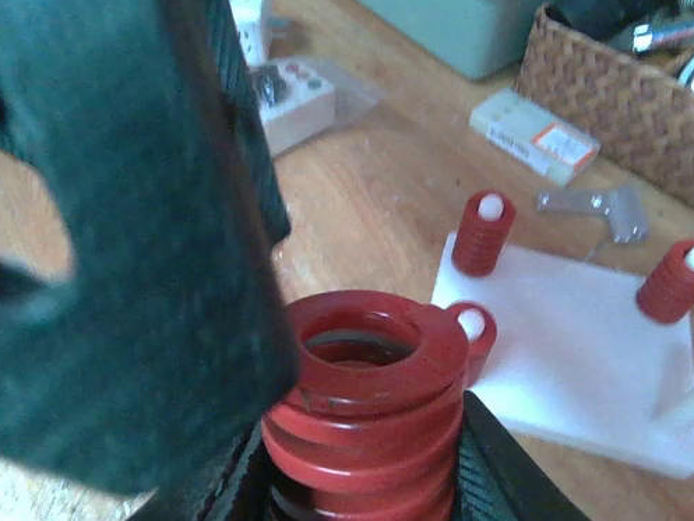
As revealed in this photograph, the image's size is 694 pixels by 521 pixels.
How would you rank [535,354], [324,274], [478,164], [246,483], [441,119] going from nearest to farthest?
[246,483] < [535,354] < [324,274] < [478,164] < [441,119]

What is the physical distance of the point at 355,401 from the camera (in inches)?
2.77

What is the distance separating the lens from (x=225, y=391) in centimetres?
3.9

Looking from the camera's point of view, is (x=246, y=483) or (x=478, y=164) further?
(x=478, y=164)

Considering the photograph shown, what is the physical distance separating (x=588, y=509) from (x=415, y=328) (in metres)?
0.264

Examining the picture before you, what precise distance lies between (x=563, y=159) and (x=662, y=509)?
243 millimetres

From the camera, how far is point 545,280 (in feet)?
1.161

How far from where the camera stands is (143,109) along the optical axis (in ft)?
0.107

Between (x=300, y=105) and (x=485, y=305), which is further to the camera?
(x=300, y=105)

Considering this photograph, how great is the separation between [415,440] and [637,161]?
40.9cm

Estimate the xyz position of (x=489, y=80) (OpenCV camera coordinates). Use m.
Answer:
(0.133, -0.168, 0.495)

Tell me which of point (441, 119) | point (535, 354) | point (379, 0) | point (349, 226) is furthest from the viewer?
point (379, 0)

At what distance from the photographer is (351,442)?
7.2 centimetres

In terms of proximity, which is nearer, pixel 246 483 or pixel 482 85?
pixel 246 483

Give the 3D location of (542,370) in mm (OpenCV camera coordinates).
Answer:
(114, 64, 318)

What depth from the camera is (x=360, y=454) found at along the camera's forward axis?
0.241 ft

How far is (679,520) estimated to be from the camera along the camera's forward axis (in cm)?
28.8

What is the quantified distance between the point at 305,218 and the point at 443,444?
33.1 cm

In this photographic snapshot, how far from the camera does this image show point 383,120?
1.520ft

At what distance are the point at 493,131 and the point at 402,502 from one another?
1.328 feet

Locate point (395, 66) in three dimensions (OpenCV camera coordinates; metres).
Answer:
(0.047, -0.185, 0.505)

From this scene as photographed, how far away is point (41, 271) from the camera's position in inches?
14.42

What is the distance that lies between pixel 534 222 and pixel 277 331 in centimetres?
39.0
